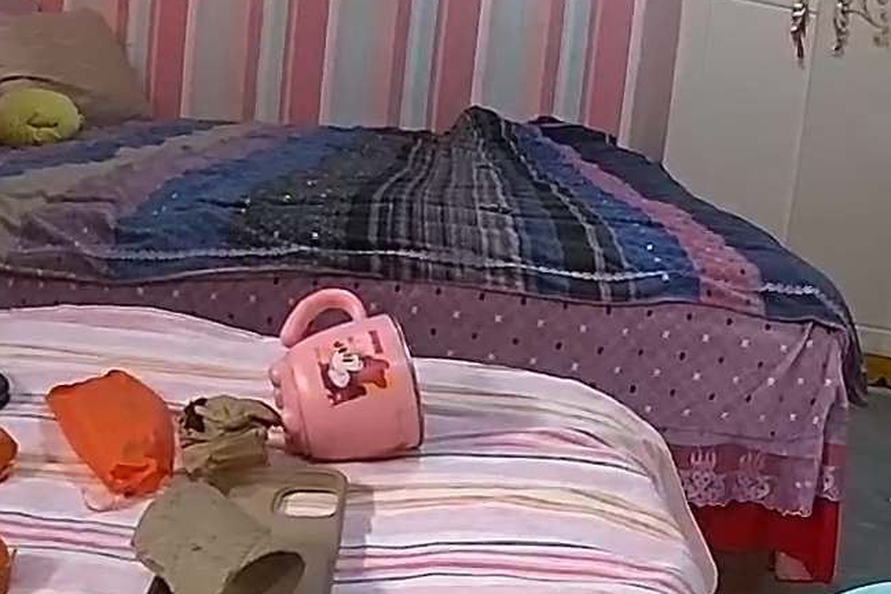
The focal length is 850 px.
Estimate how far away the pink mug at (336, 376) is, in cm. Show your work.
Actual size ≈ 7.6 cm
Opposite edges: (275, 392), (410, 359)
Size in pixels = √((410 − 275)² + (392 − 359)²) = 139 px
Distance from the camera = focal length × actual size ÷ size in pixels = 850 × 7.6 ÷ 139 = 46.5 cm
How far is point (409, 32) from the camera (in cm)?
273.0
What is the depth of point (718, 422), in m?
1.046
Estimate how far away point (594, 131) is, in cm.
282.6
